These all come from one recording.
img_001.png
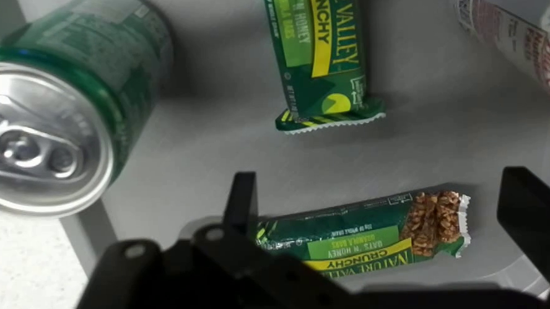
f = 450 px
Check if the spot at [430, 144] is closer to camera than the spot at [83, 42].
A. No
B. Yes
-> A
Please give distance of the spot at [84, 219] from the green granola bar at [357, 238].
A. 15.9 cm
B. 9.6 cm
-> A
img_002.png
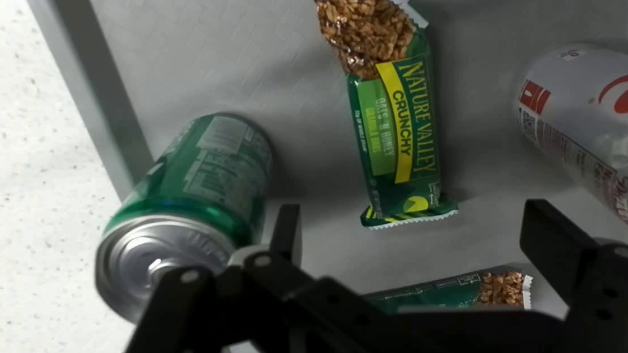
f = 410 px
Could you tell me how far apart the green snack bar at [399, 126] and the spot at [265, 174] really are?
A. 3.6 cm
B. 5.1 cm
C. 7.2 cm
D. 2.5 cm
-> C
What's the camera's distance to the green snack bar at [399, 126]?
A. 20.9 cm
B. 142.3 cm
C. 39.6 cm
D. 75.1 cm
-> A
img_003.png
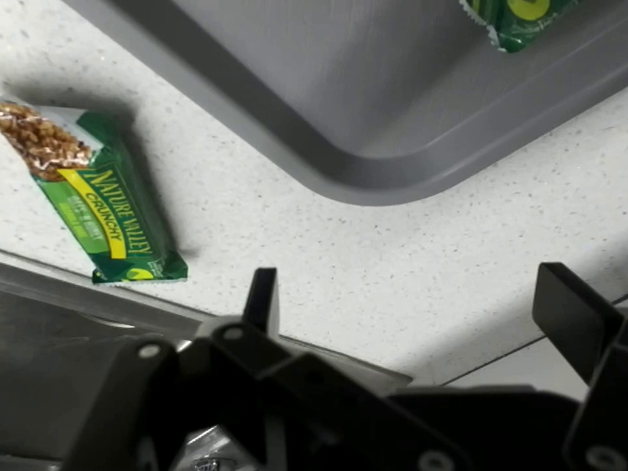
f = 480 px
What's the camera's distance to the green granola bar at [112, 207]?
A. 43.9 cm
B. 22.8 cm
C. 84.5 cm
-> B
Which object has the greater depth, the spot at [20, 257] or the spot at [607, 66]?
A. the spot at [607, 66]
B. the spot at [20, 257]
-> B
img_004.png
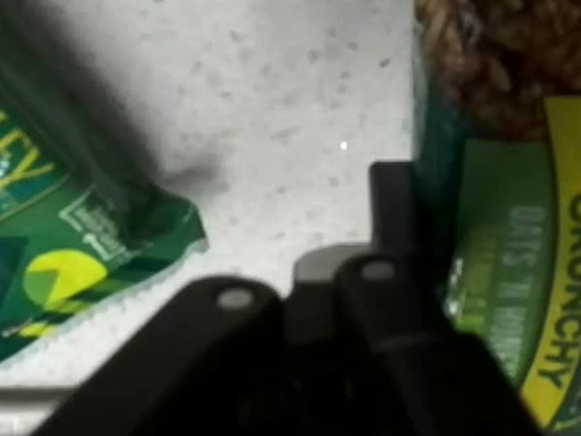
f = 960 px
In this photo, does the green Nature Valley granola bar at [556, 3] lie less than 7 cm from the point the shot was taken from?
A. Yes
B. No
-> B
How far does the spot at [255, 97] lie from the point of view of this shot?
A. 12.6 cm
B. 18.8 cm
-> B
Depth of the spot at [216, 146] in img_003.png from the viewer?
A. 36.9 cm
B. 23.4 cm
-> B
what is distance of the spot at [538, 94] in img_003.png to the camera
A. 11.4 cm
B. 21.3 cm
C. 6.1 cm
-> B
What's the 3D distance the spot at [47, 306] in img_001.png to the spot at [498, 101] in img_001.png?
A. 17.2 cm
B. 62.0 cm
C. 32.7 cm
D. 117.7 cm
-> C
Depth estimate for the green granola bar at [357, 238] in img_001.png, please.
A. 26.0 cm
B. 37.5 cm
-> A
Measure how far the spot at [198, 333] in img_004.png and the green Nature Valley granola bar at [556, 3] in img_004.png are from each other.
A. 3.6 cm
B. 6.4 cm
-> B
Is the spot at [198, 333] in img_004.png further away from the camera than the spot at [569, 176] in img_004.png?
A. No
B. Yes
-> A
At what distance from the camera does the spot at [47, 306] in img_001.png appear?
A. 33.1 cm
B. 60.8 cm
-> A
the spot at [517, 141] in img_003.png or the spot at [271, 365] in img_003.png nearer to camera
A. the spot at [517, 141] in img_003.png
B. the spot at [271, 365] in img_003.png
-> B
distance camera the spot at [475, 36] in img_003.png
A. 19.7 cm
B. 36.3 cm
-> A
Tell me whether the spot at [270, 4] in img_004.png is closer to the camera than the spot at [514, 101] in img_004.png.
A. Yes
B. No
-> B
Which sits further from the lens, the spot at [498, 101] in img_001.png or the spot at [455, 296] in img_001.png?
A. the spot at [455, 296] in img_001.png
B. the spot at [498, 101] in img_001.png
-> B
